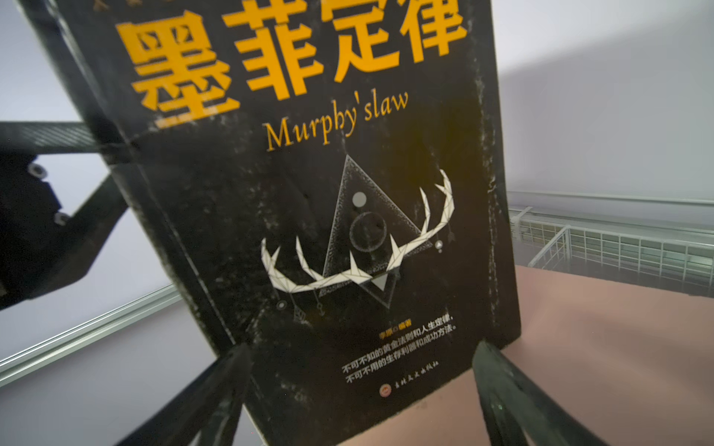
Up/down (gripper camera) from the gripper axis to the orange title @ (280, 57) = up
the orange title @ (280, 57) along-axis distance ahead of gripper (inches) = 1.9
TCP lateral offset to the orange title @ (280, 57) (inches; use signs: + is right) = -1.1
